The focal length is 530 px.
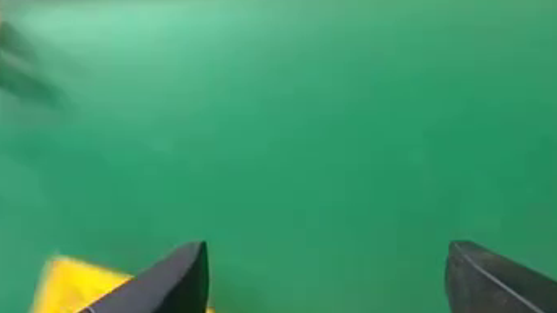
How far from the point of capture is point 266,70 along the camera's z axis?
1.219 feet

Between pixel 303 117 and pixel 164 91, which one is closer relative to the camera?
pixel 303 117

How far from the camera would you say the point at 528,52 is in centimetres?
30.3

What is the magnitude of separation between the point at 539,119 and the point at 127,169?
0.913 feet

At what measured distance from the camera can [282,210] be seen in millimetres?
331

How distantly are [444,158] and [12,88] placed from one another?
1.248ft

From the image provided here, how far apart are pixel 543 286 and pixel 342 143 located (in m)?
0.25

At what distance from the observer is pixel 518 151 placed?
11.27 inches

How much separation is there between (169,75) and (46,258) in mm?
166

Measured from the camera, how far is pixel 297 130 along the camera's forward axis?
0.35 m

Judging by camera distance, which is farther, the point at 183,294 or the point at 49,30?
the point at 49,30

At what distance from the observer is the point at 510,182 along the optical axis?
0.927 feet

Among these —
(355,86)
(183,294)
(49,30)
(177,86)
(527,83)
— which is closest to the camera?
(183,294)

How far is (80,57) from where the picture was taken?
0.45 meters

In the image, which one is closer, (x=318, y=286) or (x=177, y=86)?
(x=318, y=286)

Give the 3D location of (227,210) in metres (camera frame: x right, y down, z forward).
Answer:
(-0.033, 0.035, 0.347)

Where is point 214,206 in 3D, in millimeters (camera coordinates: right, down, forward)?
(-42, 34, 351)

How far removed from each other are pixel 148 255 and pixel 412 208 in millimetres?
180

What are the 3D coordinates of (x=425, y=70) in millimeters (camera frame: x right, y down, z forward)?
(90, -52, 325)

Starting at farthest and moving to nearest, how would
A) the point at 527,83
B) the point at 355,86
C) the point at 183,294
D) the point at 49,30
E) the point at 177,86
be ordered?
the point at 49,30, the point at 177,86, the point at 355,86, the point at 527,83, the point at 183,294

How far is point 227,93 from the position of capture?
37.9cm

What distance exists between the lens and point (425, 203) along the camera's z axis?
29.7 centimetres

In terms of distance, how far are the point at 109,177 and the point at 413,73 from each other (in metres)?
0.23
